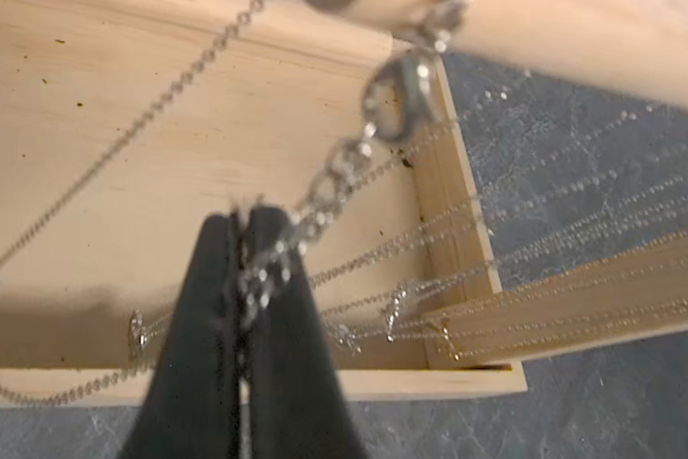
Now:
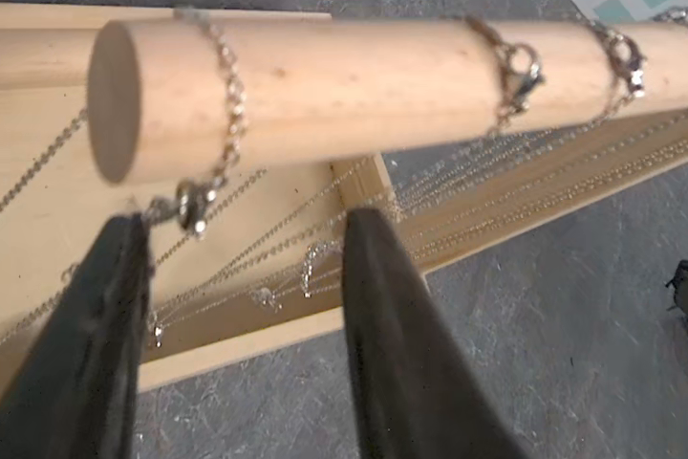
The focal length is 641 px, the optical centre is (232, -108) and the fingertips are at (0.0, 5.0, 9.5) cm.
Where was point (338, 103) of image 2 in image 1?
out of view
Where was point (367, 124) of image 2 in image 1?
[641, 31]
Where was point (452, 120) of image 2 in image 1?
out of view
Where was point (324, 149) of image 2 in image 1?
[578, 48]
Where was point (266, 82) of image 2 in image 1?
out of view
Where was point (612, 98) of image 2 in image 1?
out of view
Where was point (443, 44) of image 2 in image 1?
out of view
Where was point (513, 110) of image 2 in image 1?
out of view
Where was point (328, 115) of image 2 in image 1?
out of view
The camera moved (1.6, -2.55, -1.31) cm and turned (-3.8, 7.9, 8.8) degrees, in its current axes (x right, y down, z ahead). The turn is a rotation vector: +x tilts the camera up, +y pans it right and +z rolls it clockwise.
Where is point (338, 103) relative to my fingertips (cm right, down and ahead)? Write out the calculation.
Same point in image 1: out of view, so can't triangulate
Depth ~ 8.0 cm
Right of the camera = (x - centre x) * depth / focal length = (338 - 232) * 8.0 / 641 = 1.3 cm
Down from the camera = (y - centre y) * depth / focal length = (103 - (-108)) * 8.0 / 641 = 2.6 cm
Offset = (right, down, depth) - fingertips = (1.3, 2.6, 8.0) - (0.0, 5.0, 9.5) = (1.3, -2.4, -1.5) cm
Between the fingers? no
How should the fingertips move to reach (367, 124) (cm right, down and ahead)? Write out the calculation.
Same point in image 1: (641, 31)
Lens distortion: small
Without the rotation = (641, 31) rotated by (3.8, -7.9, -8.8) degrees = (535, -74)
Shift in y = -74 - 124 = -198 px
Pixels from centre = -74 - (-108) = 34 px
Depth = (focal length * move down - pixels from centre * move ahead) / shift = (641 * (-2.55) - 34 * (-1.31)) / (-198) = (-1634.55 - (-44.54)) / (-198) = -1590.01 / (-198) = 8.0 cm
Right of the camera ~ 1.7 cm
Down from the camera ~ 2.7 cm
Offset = (right, down, depth) - fingertips = (1.7, 2.7, 8.0) - (0.0, 5.0, 9.5) = (1.7, -2.3, -1.5) cm
Between the fingers? no
